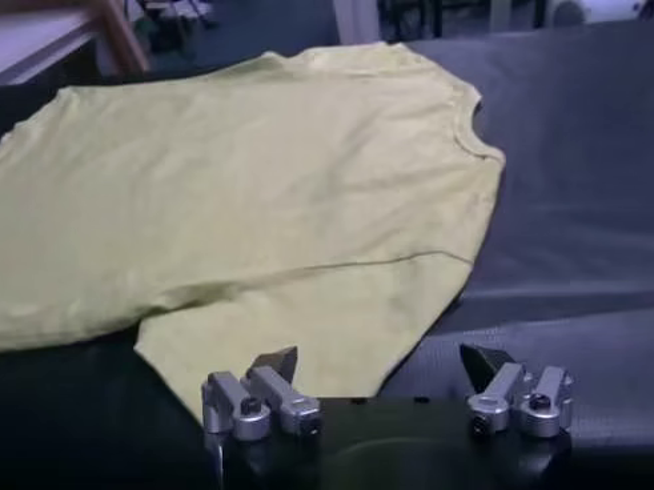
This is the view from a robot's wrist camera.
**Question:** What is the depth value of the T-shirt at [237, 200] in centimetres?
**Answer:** 39.4 cm

